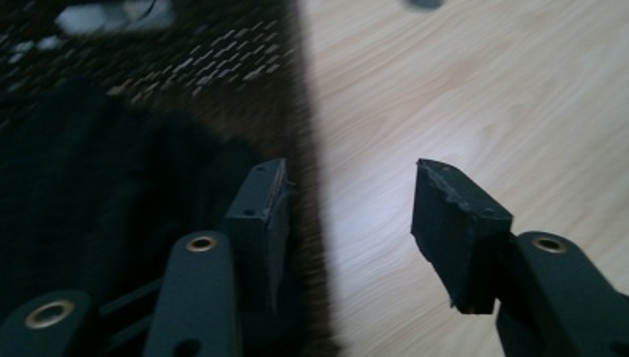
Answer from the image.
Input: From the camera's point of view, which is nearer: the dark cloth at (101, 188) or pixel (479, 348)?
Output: pixel (479, 348)
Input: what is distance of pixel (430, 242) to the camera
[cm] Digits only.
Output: 9.4
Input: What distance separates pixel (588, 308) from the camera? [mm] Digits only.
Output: 53
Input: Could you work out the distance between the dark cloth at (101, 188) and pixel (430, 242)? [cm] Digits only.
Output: 24.3
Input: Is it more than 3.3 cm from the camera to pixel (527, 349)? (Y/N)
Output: Y
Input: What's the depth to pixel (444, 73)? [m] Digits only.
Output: 0.327
